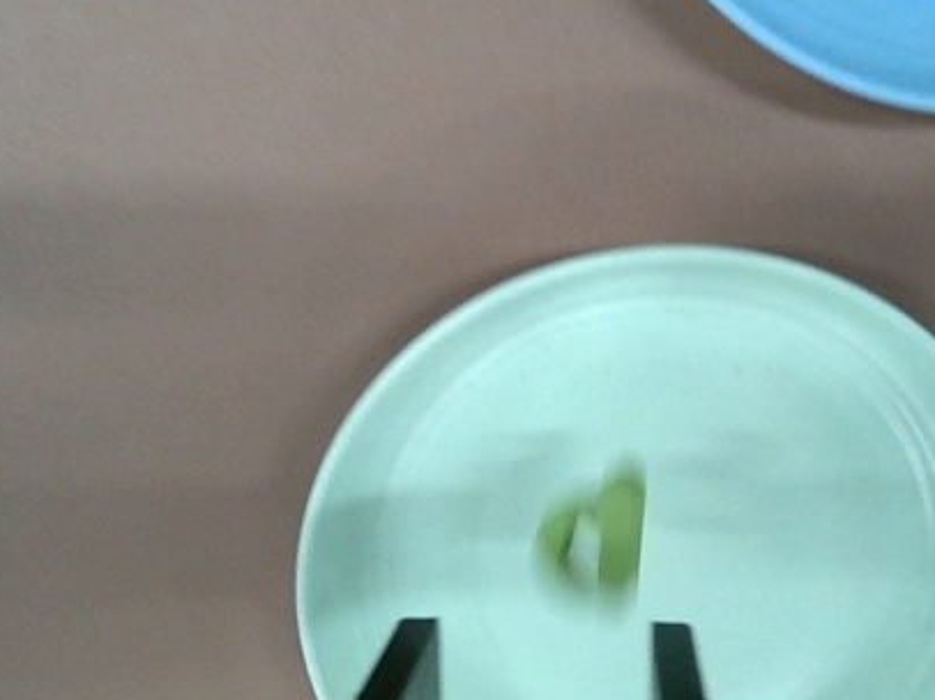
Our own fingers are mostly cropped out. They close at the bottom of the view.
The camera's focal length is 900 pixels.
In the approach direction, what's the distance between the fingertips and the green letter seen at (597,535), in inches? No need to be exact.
4
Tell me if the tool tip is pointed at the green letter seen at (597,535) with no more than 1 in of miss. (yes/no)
Yes
